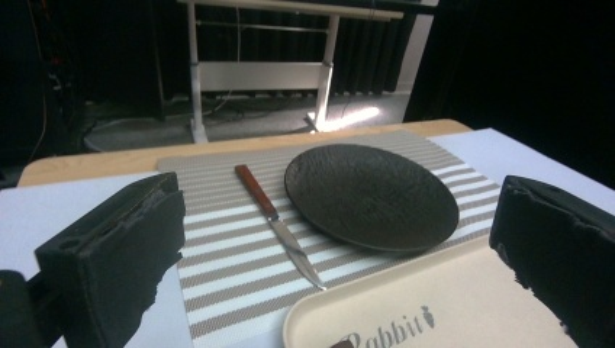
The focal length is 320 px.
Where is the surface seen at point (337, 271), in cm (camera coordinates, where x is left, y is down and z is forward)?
(-2.8, 9.1, 29.5)

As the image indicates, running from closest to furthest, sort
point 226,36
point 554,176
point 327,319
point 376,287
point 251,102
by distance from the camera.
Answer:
point 327,319 → point 376,287 → point 554,176 → point 226,36 → point 251,102

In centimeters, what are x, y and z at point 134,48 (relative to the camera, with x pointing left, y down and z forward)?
(80.8, -58.8, 145.6)

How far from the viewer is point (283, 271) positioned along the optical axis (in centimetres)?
28.7

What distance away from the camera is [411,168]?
439 millimetres

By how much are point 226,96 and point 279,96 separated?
40.2cm

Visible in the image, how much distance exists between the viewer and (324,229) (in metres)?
0.310

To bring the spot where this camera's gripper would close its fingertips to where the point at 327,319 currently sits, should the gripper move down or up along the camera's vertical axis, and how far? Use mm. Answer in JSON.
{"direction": "down", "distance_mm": 108}

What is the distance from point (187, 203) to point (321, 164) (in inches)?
6.91

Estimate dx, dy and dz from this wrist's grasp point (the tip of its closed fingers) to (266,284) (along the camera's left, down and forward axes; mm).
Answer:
(46, 88, 160)

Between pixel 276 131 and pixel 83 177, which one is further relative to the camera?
pixel 276 131

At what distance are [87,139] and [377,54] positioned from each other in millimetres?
2076

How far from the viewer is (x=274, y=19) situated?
1992 millimetres

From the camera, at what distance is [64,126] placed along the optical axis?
4.239 ft

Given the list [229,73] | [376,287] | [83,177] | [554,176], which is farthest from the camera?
[229,73]

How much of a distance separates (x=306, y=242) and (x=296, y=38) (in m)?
2.064

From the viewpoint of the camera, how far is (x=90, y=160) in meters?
0.423

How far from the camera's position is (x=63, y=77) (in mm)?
1537

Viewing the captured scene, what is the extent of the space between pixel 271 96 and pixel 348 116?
0.599 meters

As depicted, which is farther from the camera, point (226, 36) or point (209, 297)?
point (226, 36)

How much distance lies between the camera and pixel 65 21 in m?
1.512

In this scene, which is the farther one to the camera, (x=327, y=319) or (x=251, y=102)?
(x=251, y=102)

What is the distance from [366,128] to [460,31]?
1100 millimetres

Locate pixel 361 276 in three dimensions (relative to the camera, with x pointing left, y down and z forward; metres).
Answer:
(-0.051, 0.095, 0.294)

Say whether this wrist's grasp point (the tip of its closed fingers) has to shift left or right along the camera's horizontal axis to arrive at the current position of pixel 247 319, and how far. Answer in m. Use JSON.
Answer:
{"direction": "left", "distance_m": 0.057}

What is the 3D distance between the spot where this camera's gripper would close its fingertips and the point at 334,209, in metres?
0.247

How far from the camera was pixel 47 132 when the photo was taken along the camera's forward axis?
3.969ft
